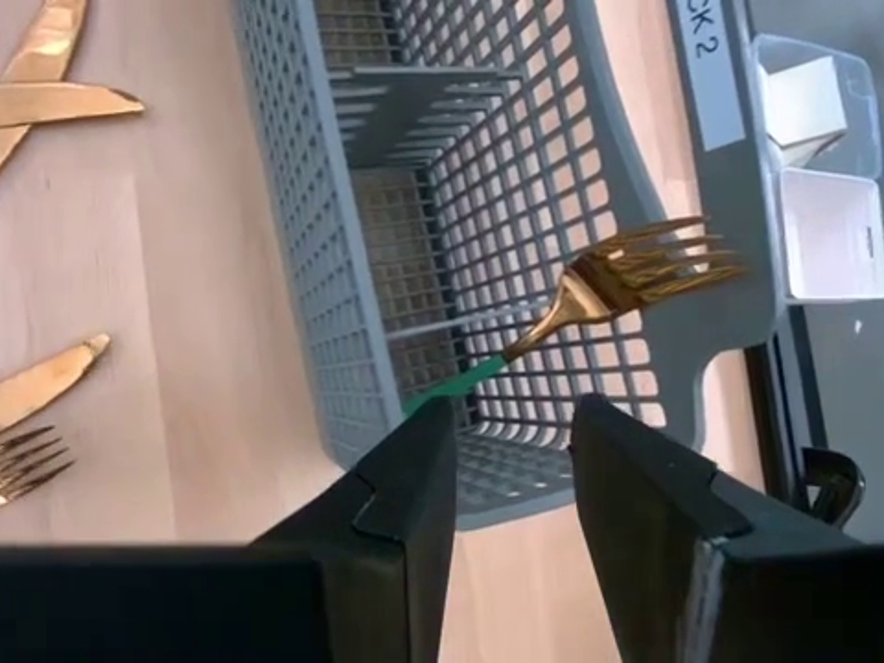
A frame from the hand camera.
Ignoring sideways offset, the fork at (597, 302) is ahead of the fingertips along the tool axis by 0.094 meters.
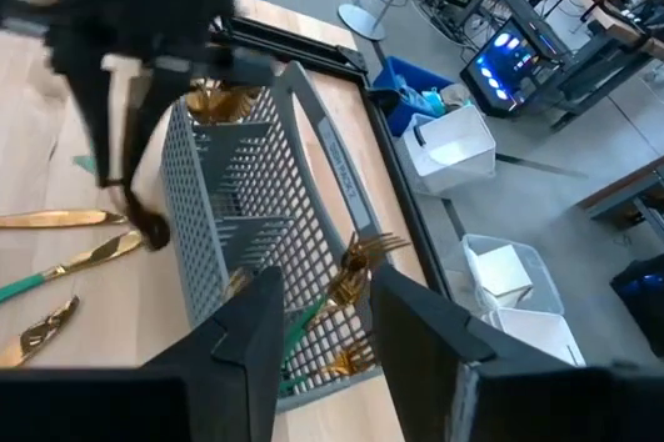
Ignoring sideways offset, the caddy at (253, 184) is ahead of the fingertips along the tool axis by 0.345 meters.
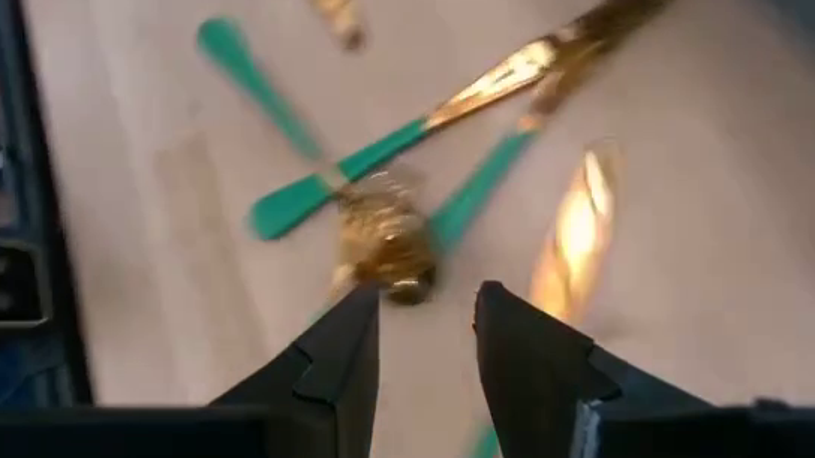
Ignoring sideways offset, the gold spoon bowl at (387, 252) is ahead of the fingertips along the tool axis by 0.115 meters.
